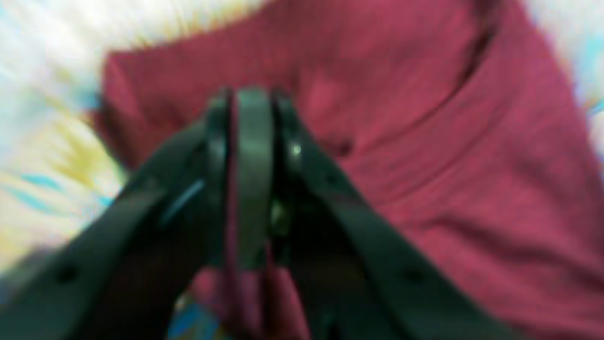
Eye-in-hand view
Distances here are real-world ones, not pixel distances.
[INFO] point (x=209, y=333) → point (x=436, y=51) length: 0.176 metres
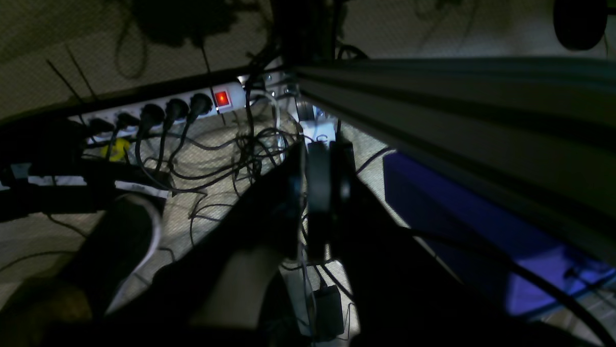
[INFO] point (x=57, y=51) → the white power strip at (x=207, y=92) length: 0.252 metres
